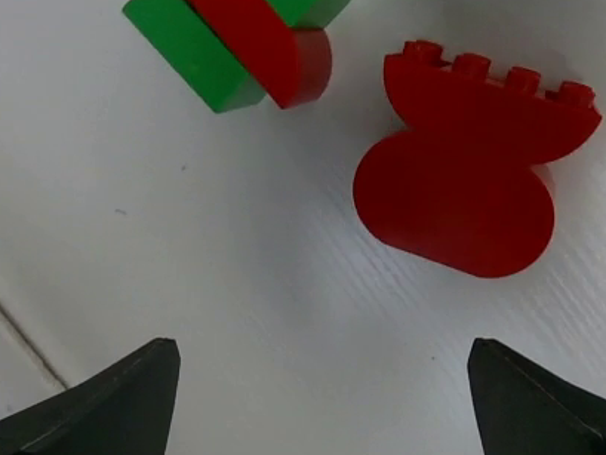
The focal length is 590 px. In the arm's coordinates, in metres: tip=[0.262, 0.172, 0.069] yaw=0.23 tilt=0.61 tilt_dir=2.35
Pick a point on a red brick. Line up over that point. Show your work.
Red brick: pixel (468, 188)
Going straight down, the gripper lands at: (398, 254)
Gap right in the image ≈ 0.029 m
Gap up in the image ≈ 0.034 m
Image right, in the arm's axes = (cos(yaw), sin(yaw)) = (cos(0.23), sin(0.23)) = (0.974, 0.228)
Image up, in the arm's axes = (-sin(yaw), cos(yaw)) = (-0.228, 0.974)
Move = gap right × image right + gap up × image up = 0.029 × (0.974, 0.228) + 0.034 × (-0.228, 0.974) = (0.020, 0.040) m
Goal = tip + move = (0.262, 0.172) + (0.020, 0.040) = (0.282, 0.212) m
Distance to move = √(0.020² + 0.040²) = 0.045 m
Lined up already (within 0.02 m)? 0.045 ≥ 0.02, so no
